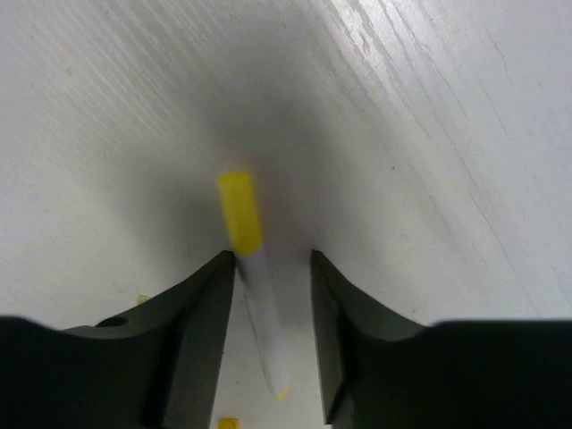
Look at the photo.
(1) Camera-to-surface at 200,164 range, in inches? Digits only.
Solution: 5.1
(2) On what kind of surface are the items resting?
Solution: A pale, whitish surface with faint streaks
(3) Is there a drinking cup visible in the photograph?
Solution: No, there is no drinking cup visible.
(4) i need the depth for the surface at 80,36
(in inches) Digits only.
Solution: 4.3
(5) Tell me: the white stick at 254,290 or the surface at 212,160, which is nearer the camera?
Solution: surface at 212,160
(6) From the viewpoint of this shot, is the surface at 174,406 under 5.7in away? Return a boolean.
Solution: True
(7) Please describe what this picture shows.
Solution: A slim white stick with a yellow end lies on a pale surface near two black gripper fingers, with small yellow bits visible near the bottom edge.
